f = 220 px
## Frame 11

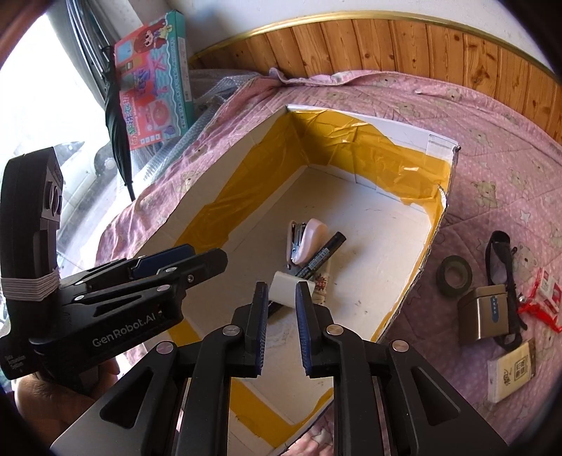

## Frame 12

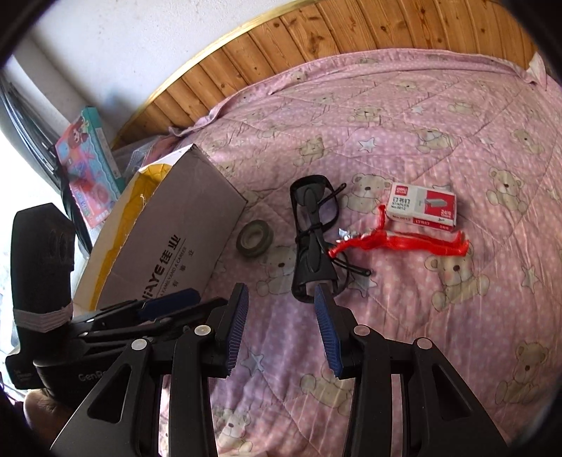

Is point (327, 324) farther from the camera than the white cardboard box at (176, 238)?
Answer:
No
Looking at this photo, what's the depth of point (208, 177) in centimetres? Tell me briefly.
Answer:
Maybe 25.6 centimeters.
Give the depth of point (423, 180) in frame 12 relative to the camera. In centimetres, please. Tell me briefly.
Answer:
19.5 centimeters or so.
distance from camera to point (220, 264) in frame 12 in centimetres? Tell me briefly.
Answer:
The depth is 27.7 centimeters.
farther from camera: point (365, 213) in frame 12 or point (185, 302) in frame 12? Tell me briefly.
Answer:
Farther: point (365, 213) in frame 12
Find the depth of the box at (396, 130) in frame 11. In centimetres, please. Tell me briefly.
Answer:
That's 18.3 centimeters.
